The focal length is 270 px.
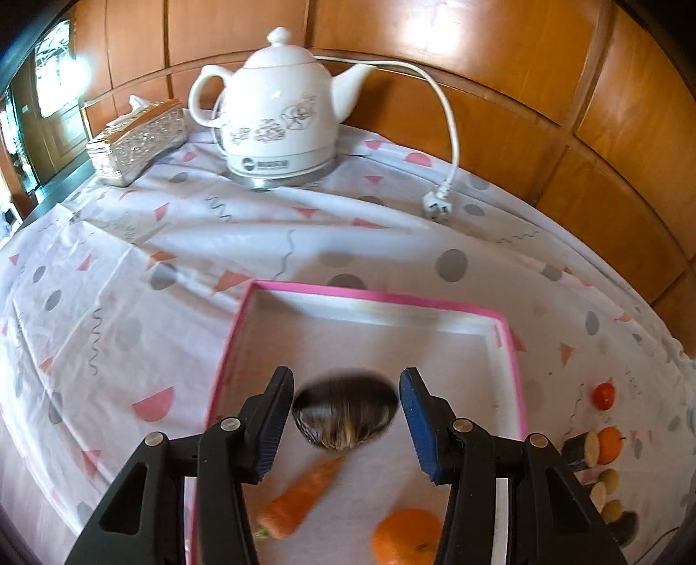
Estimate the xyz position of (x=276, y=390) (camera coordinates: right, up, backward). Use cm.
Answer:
(-2.5, -3.2, -9.1)

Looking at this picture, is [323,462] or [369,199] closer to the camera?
[323,462]

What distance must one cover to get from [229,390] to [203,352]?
0.046 m

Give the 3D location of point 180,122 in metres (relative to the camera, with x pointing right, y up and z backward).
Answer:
(-0.298, 0.326, -0.330)

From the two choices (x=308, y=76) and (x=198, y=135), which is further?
(x=198, y=135)

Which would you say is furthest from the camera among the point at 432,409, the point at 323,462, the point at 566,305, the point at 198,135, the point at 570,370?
the point at 198,135

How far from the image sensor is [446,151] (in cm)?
32.0

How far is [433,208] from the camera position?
0.888 ft

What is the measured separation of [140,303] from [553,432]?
1.240ft

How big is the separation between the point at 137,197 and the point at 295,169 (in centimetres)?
22.8

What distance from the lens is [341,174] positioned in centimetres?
31.5

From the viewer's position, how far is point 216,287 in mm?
201

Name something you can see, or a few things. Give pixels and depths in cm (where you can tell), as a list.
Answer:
- white kettle (278, 117): 21.9 cm
- pink-rimmed white box (375, 297): 17.9 cm
- dark round fruit (343, 412)
- carrot (299, 500): 11.1 cm
- silver tissue box (139, 139)
- orange (404, 538)

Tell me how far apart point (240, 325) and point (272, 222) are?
11.6 cm

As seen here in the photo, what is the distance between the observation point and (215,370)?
0.537 ft

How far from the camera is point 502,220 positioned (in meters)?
0.301

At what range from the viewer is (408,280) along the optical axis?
223 mm

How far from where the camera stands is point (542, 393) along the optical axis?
179 millimetres
